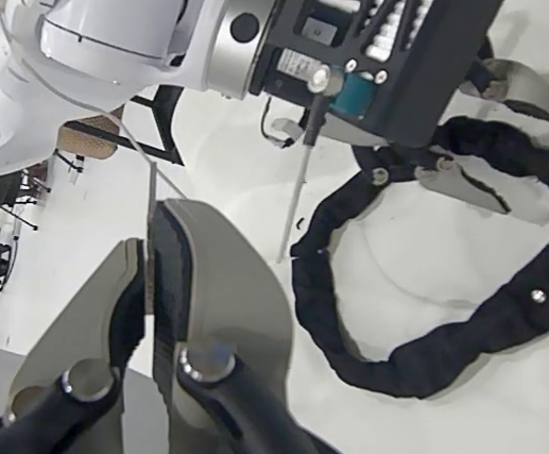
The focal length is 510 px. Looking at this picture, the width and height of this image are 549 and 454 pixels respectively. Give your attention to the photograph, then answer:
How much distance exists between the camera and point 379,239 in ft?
1.369

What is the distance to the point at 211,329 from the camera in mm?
95

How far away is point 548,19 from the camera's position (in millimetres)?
349

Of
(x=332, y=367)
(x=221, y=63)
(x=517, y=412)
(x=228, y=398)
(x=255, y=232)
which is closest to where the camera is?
(x=228, y=398)

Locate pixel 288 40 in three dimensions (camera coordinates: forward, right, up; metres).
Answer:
(0.242, 0.005, 0.086)

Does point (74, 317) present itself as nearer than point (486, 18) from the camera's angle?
Yes

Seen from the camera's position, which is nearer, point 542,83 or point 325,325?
point 542,83

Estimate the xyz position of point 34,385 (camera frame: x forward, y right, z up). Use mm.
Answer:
(80, -41, -28)

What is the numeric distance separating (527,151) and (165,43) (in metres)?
0.215

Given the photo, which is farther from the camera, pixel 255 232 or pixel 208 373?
pixel 255 232

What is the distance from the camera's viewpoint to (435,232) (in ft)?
1.236

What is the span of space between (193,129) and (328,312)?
440 millimetres

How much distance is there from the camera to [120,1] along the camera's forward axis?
0.834 feet

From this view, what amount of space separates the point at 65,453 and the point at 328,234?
15.28 inches

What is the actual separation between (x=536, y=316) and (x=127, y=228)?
2790 millimetres

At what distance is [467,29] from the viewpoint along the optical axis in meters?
0.182

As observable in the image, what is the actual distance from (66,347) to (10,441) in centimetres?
2.3

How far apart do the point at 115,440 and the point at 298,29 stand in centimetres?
20.7

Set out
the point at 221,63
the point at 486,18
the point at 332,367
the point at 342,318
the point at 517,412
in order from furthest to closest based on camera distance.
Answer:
the point at 342,318 → the point at 332,367 → the point at 517,412 → the point at 221,63 → the point at 486,18

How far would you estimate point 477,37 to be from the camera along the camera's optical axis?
0.186 metres

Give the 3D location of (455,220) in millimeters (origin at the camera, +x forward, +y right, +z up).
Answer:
(367, 118, 4)

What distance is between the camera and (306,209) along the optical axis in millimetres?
498

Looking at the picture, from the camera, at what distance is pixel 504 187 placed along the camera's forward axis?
0.345 m
